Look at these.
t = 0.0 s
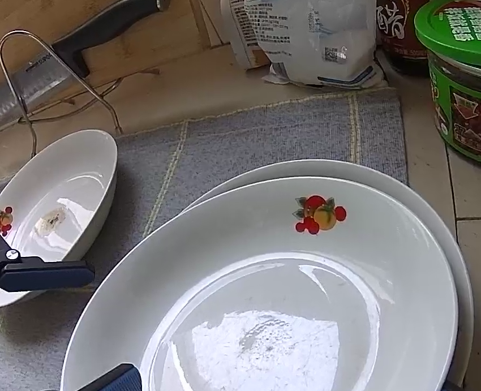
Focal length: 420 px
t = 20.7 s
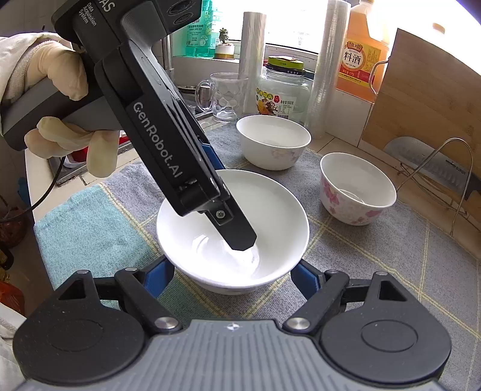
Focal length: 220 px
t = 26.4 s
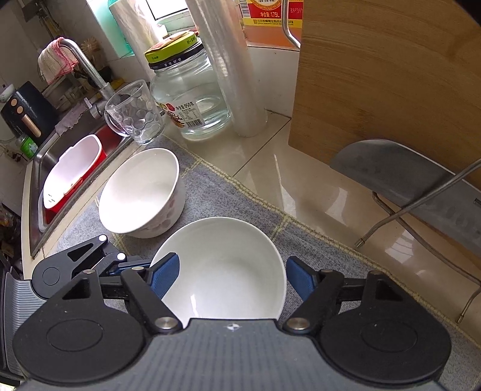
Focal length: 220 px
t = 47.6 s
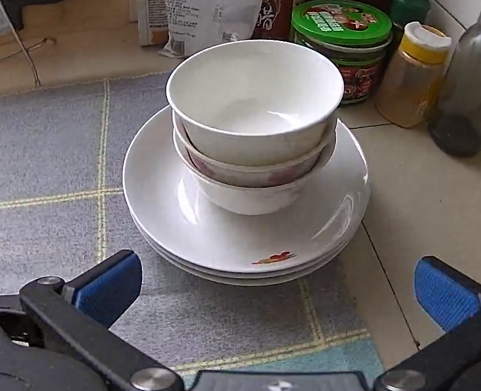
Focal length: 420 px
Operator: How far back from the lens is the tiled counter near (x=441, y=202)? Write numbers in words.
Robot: fourteen inches
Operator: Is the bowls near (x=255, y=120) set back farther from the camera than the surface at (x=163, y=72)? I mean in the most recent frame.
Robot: no
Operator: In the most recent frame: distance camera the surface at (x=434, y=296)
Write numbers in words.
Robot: four inches
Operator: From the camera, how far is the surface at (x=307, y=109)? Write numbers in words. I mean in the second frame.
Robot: sixteen inches
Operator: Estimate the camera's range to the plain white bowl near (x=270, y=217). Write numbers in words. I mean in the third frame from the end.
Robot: seven inches
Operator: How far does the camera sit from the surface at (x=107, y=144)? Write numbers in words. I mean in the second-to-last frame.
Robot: seventeen inches
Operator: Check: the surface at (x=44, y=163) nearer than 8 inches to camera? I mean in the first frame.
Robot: no
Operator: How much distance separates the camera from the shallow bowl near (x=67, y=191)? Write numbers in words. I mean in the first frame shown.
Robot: fifteen inches
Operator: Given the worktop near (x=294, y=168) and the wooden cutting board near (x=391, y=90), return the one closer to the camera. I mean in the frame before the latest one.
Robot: the wooden cutting board
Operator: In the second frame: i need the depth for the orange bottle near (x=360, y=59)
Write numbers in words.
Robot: thirteen inches
